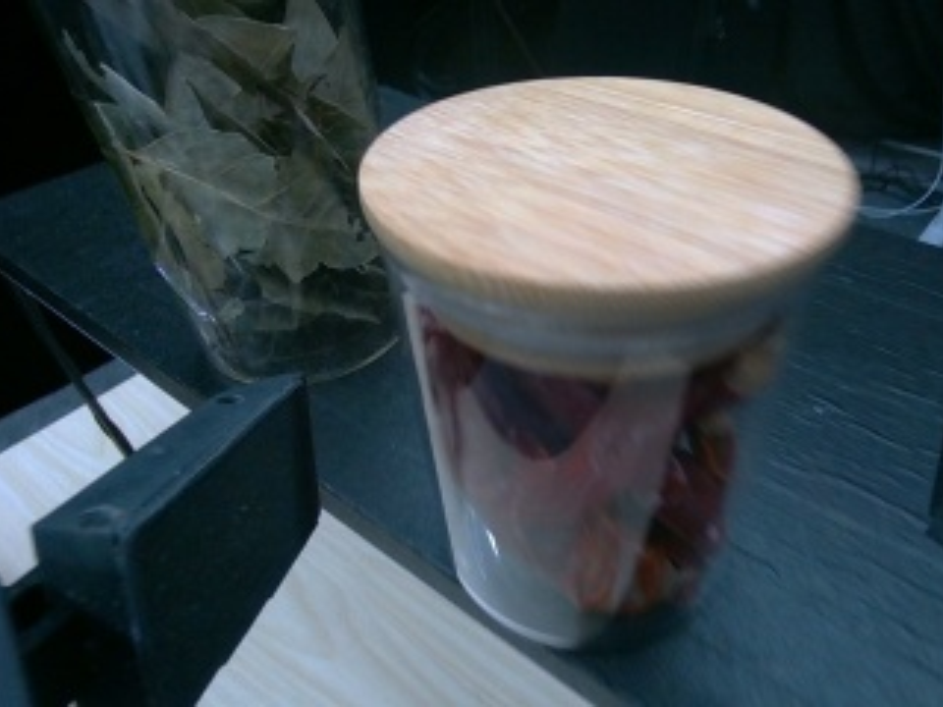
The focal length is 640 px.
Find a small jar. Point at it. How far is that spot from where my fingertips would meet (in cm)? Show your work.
Where the fingertips would meet: pixel (612, 390), depth ~ 11.2 cm
Small jar: pixel (611, 213), depth ~ 7.8 cm
Forward = object depth - fingertip depth = 7.8 - 11.2 = -3.4 cm
Right of the fingertips ~ -0.3 cm
Down from the fingertips ~ -2.3 cm
Total distance = sqrt(forward**2 + right**2 + down**2) = sqrt((-3.4)**2 + (-0.3)**2 + (-2.3)**2) = 4.1 cm
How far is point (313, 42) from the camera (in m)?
0.142
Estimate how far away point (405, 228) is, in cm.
7.5
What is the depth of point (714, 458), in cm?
10.9
